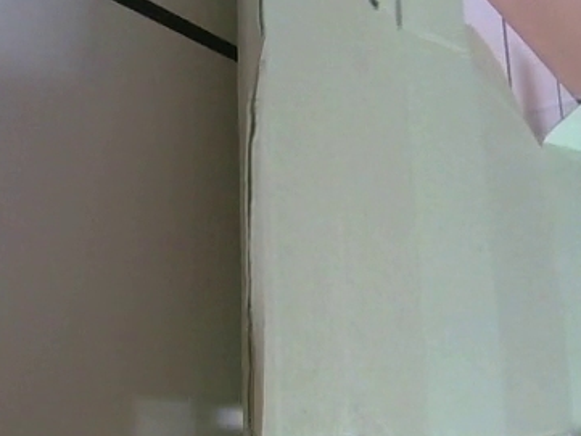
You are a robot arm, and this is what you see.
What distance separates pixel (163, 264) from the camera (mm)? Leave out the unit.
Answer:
125
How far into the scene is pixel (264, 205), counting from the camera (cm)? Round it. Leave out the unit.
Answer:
15
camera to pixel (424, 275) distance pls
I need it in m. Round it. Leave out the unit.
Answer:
0.21
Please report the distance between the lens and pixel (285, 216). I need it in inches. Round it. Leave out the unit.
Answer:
6
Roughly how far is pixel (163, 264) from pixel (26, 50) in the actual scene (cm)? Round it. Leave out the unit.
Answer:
5
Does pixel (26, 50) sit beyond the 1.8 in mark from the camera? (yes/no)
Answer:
Yes.
